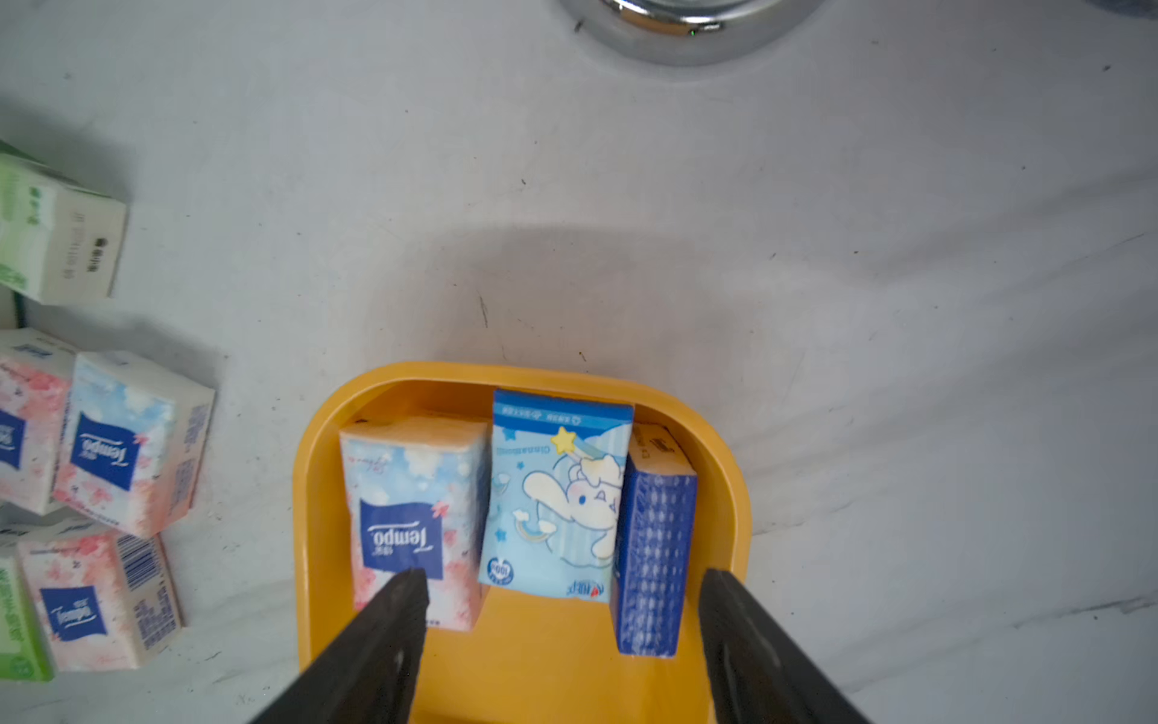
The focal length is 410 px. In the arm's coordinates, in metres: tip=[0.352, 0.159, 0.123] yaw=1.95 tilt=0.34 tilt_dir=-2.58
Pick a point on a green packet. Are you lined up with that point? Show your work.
Green packet: at (86, 227)
Spot straight below the gripper: (576, 492)
Offset right in the image ≈ -0.229 m
Offset up in the image ≈ 0.095 m
Image right, in the arm's axes = (cos(yaw), sin(yaw)) = (cos(1.95), sin(1.95)) = (-0.370, 0.929)
Image up, in the arm's axes = (-sin(yaw), cos(yaw)) = (-0.929, -0.370)
Move = offset right * image right + offset up * image up = -0.229 * (-0.370, 0.929) + 0.095 * (-0.929, -0.370) = (-0.004, -0.248) m
Goal = tip + move = (0.352, 0.159) + (-0.004, -0.248) = (0.348, -0.089) m
Distance to move = sqrt((-0.004)^2 + (-0.248)^2) = 0.248 m
Lined up (within 0.02 m)? 0.248 >= 0.02, so no
